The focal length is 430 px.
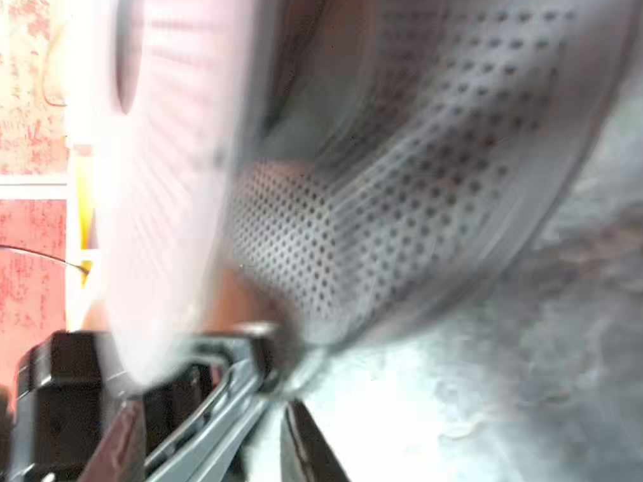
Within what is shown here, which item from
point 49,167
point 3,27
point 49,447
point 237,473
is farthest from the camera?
point 49,167

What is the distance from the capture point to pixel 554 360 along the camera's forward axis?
0.314ft

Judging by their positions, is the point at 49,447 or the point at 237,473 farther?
the point at 237,473

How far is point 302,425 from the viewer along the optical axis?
8.8cm

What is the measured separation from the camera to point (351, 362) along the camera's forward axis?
144 millimetres

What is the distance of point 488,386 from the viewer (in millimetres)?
107

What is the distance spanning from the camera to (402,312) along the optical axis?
0.125m

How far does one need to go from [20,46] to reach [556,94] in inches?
25.47

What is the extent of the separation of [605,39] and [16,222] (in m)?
0.951

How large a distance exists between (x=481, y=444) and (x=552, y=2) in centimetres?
8.4

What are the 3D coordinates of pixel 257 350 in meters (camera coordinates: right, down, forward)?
(-0.023, 0.034, 0.150)

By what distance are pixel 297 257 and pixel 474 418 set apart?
0.070 metres

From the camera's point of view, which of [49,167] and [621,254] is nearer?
[621,254]

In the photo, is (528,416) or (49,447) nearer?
(528,416)

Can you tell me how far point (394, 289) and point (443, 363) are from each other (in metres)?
0.020

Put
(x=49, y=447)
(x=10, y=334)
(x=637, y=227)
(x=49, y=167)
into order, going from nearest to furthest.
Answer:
(x=637, y=227), (x=49, y=447), (x=10, y=334), (x=49, y=167)

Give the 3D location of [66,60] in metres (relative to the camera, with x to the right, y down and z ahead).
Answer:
(-0.372, -0.249, 0.541)

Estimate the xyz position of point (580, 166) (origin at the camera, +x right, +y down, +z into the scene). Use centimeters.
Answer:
(4.3, -1.3, 8.8)

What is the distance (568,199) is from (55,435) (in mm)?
179

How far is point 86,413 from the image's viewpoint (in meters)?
0.168

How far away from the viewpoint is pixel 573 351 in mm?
93

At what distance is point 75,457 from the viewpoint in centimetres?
16.1

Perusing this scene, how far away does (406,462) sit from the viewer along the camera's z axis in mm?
129
